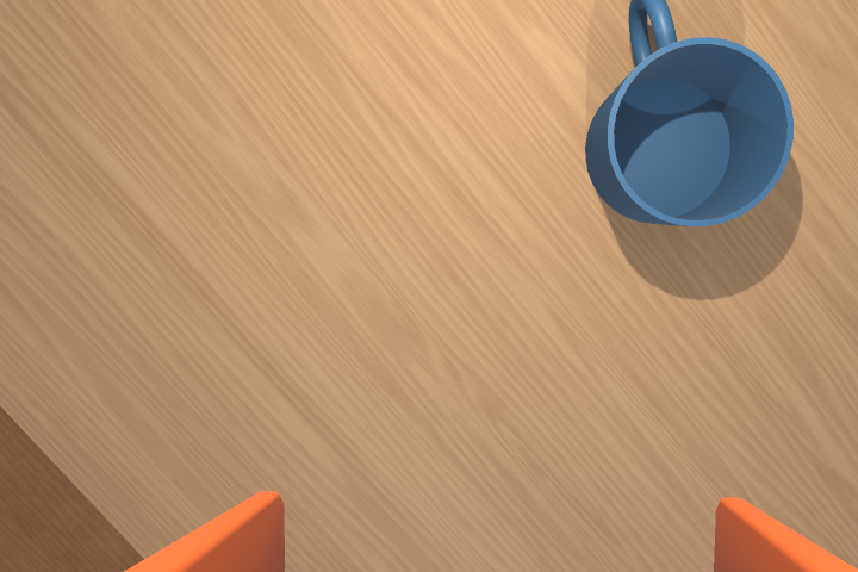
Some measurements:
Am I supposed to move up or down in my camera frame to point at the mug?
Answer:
Up.
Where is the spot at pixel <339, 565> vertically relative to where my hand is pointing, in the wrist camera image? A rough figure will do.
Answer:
Down 16 centimeters.
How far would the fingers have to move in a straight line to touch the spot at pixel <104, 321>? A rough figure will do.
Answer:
36 centimeters.
